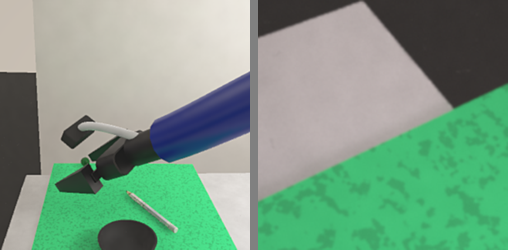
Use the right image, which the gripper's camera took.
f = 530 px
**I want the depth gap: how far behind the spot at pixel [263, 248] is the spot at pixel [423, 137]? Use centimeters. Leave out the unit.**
2.2

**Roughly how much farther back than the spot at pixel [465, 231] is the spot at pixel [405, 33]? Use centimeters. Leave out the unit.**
112.3

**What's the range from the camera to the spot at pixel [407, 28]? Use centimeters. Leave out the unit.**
126.1

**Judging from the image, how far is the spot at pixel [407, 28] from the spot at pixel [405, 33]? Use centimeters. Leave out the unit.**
1.7

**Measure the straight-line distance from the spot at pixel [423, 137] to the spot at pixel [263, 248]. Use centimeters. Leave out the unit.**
5.0

